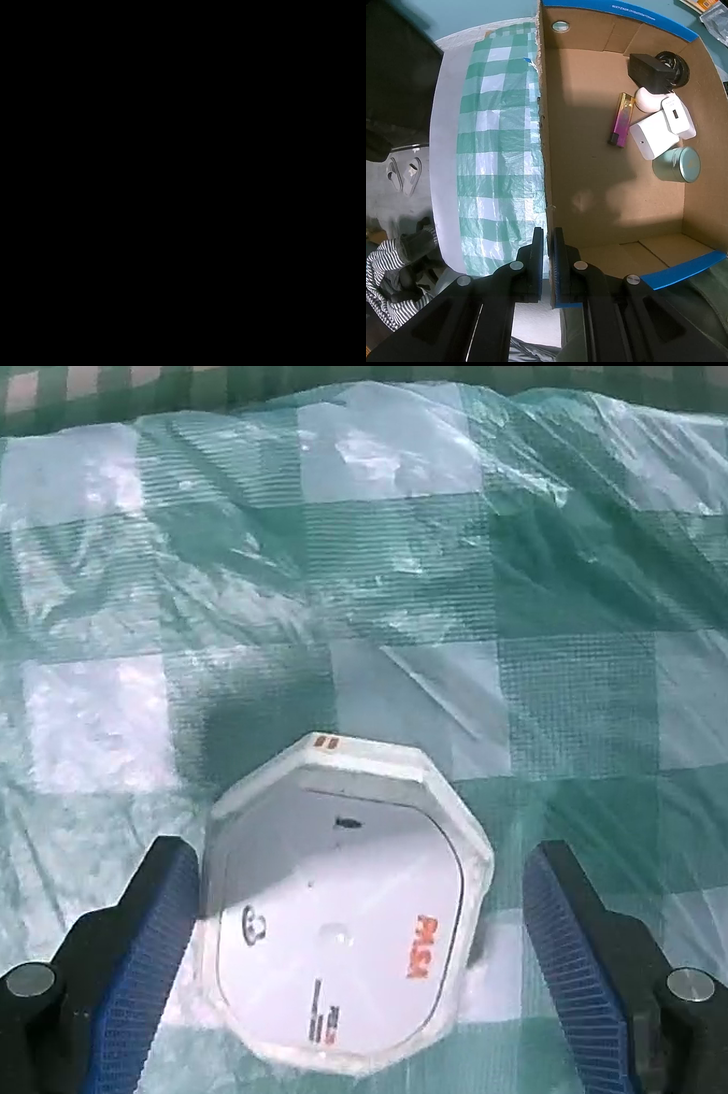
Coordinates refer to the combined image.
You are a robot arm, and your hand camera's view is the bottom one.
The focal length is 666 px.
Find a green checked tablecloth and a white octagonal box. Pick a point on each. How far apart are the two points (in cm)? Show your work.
Green checked tablecloth: pixel (710, 744), depth ≈ 13.1 cm
White octagonal box: pixel (349, 905), depth ≈ 11.5 cm
Gap across the image ≈ 8.3 cm
Depth gap = 13.1 - 11.5 = 1.6 cm
Straight-line distance = sqrt(gap across the image^2 + depth gap^2) = sqrt(8.3^2 + 1.6^2) = 8.5 cm
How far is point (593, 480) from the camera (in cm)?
12.4
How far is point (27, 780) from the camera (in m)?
0.14
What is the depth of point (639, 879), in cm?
13.4
